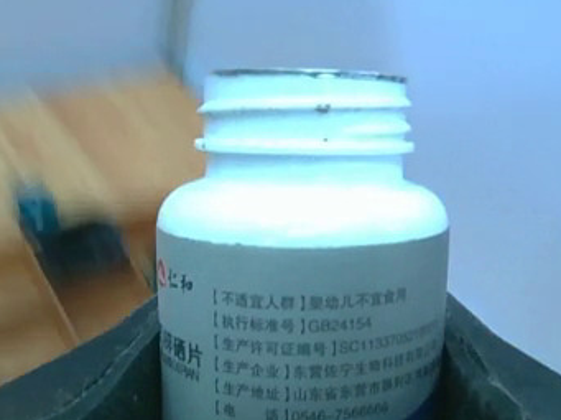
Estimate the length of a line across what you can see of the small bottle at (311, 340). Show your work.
Actual size ≈ 4.5 cm
Opposite edges: (162, 340), (441, 340)
Apparent size = 441 - 162 = 279 px
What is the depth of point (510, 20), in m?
0.618
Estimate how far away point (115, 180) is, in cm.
89.7
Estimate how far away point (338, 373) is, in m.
0.092
